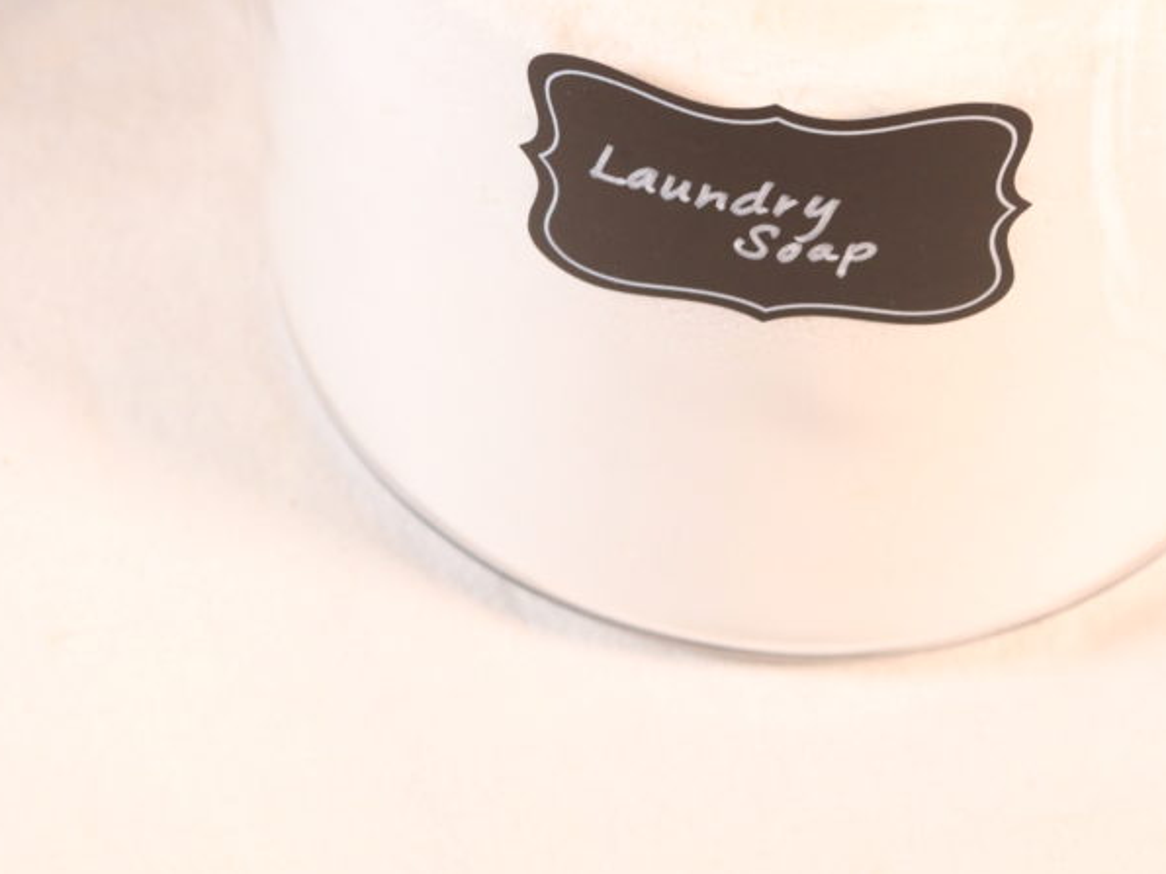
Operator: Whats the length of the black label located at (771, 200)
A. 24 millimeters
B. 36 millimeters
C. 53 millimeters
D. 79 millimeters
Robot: D. 79 millimeters
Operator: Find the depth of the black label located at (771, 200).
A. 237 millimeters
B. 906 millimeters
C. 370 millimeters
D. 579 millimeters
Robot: D. 579 millimeters
